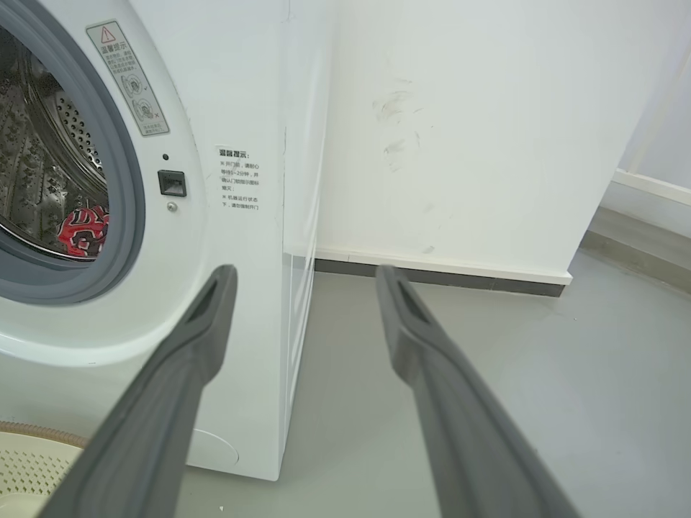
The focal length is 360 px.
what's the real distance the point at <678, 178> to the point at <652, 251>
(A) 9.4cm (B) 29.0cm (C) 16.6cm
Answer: (B) 29.0cm
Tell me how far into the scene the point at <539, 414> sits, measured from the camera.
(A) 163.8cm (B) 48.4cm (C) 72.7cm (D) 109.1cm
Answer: (C) 72.7cm
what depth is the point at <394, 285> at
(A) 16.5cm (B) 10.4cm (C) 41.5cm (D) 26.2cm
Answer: (B) 10.4cm
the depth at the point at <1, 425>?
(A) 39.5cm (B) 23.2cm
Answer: (A) 39.5cm
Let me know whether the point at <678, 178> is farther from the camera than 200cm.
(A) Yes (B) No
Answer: (B) No
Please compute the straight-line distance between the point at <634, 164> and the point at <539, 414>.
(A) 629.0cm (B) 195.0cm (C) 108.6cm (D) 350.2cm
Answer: (C) 108.6cm
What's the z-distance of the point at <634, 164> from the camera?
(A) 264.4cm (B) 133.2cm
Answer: (B) 133.2cm
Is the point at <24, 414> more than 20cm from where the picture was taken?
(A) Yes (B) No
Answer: (A) Yes
